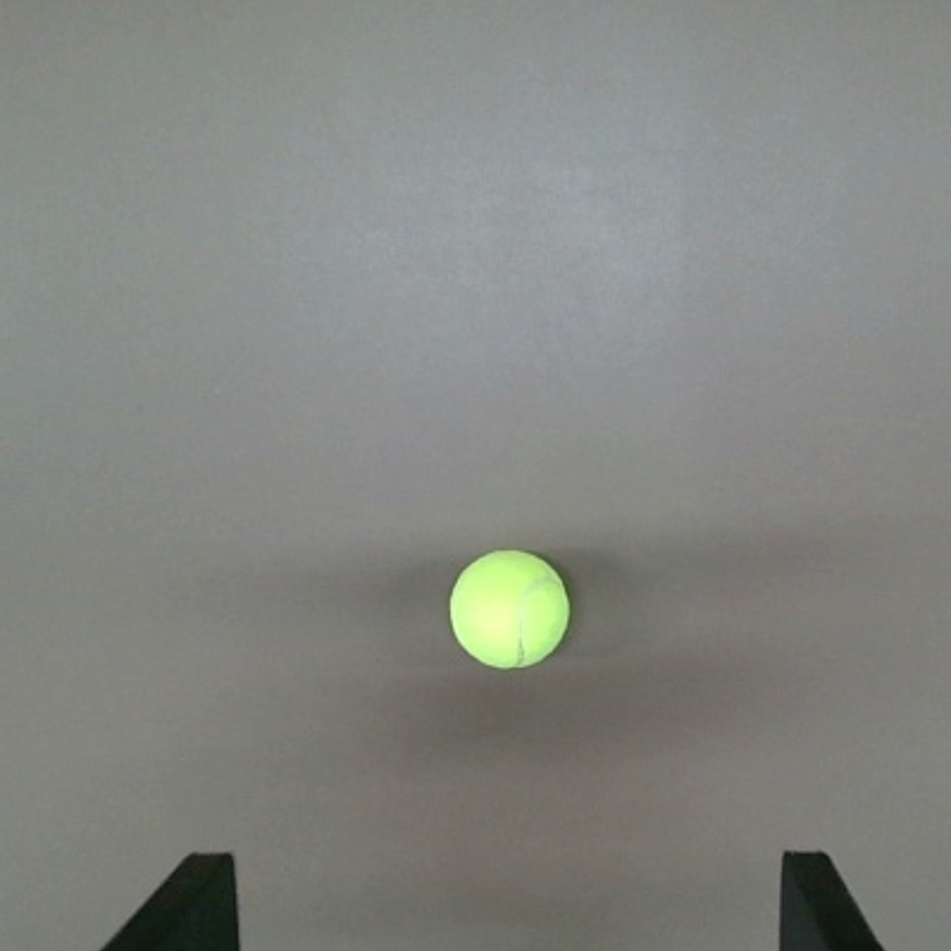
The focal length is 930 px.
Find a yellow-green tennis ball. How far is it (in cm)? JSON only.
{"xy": [506, 597], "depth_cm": 47.1}
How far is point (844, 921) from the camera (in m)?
0.12
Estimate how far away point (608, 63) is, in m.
0.47
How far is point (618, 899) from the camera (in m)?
0.56
